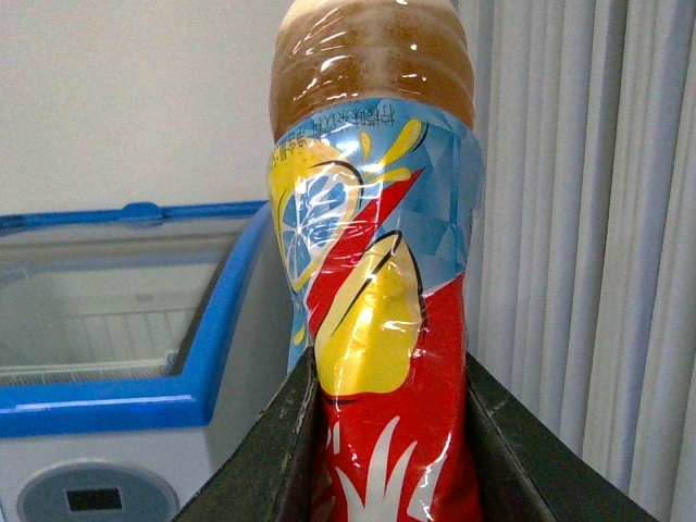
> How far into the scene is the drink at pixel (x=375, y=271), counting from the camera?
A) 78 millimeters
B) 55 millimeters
A)
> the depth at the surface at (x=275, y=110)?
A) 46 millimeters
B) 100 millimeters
B)
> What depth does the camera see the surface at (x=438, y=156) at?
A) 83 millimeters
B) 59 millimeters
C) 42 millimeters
A)
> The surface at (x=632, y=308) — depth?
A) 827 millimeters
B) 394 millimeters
B)
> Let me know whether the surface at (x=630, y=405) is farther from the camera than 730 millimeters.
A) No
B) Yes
A)
